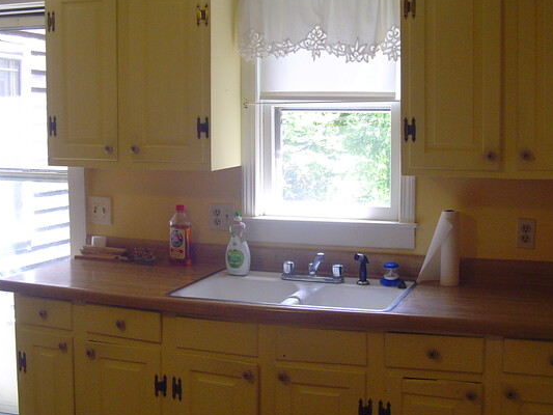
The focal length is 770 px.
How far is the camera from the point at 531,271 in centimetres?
281

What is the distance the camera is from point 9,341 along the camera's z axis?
3.82m

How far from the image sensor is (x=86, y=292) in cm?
281

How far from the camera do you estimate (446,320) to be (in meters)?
2.36

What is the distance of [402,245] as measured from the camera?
297cm

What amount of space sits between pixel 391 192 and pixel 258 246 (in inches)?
23.4

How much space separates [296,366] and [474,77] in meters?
1.13

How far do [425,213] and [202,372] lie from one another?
1.03 metres

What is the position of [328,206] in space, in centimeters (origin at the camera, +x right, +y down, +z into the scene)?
(21, 0, 317)

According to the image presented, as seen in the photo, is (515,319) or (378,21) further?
(378,21)

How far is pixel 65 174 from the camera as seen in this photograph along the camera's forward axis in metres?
3.60

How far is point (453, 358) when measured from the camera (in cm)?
238

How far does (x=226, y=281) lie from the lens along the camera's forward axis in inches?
120

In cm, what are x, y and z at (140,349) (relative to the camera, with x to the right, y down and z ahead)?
(-49, 51, 277)

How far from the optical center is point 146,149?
118 inches

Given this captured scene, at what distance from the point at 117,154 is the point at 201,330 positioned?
834 mm

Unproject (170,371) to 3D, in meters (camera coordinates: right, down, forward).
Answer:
(-0.37, 0.58, 2.72)

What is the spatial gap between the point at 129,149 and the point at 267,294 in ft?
2.56

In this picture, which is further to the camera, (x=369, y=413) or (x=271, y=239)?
(x=271, y=239)

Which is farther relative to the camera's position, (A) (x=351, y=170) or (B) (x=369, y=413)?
(A) (x=351, y=170)

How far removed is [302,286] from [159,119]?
2.77 ft
